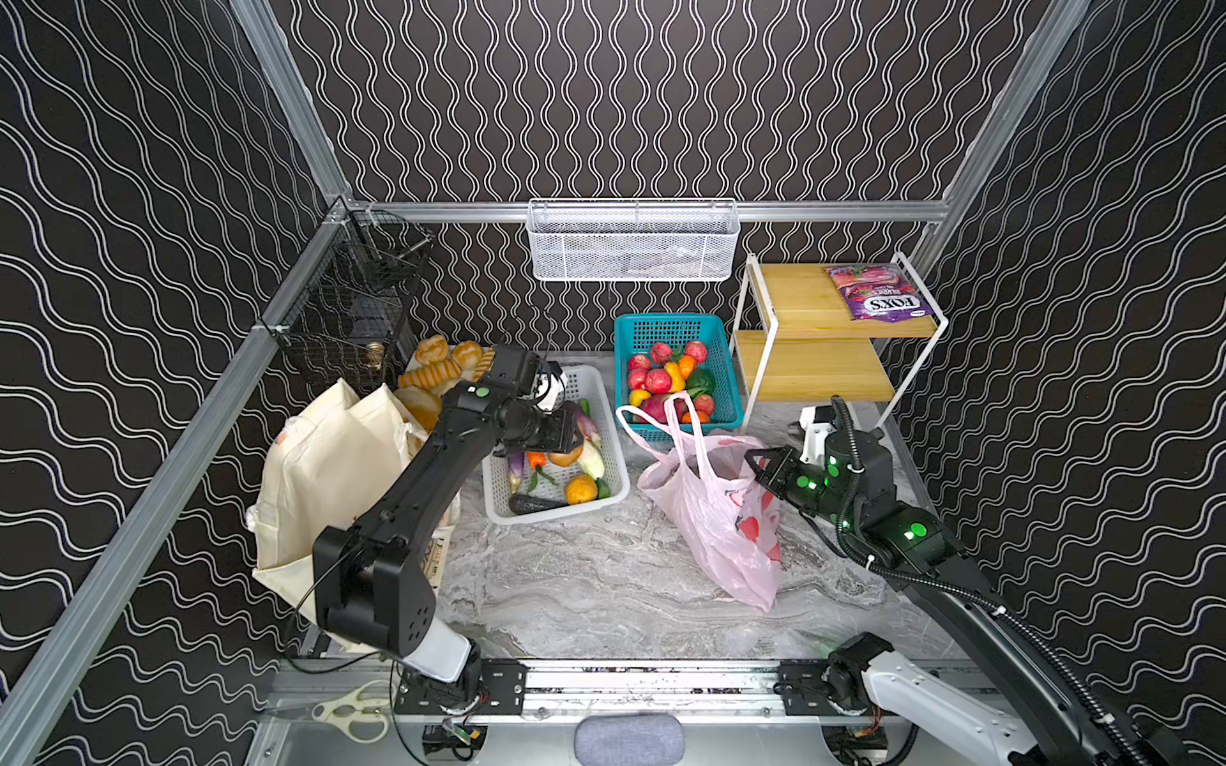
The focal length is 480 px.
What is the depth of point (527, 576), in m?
0.88
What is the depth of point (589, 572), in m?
0.88
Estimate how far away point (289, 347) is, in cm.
73.9
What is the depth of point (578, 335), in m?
1.23
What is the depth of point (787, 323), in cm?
81.3
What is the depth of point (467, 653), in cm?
66.0
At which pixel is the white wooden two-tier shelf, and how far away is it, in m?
(805, 332), 0.805 m
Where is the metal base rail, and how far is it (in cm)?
(733, 689), 76.9 cm
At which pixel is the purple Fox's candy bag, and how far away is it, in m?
(883, 291), 0.822 m
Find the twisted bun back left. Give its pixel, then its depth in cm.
(430, 348), 118.1 cm
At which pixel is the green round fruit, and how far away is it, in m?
(700, 380), 1.095 m
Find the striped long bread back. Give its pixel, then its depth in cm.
(426, 376), 113.2 cm
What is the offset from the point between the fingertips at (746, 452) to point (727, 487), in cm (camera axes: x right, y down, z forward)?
-3.7, 4.8, -3.7
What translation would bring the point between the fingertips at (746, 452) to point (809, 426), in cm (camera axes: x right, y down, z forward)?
7.1, -4.4, -6.9
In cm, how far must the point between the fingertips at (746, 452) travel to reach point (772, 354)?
19.9
